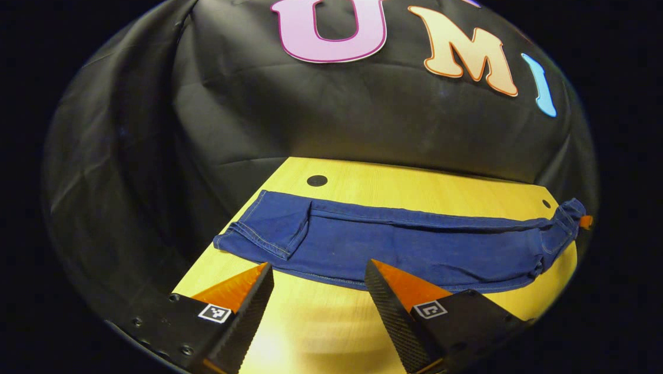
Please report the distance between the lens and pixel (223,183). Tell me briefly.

About 57.4 centimetres.

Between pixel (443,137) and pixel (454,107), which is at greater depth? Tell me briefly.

Pixel (443,137), I'd say.

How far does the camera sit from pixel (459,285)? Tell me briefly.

18.7 centimetres, roughly.

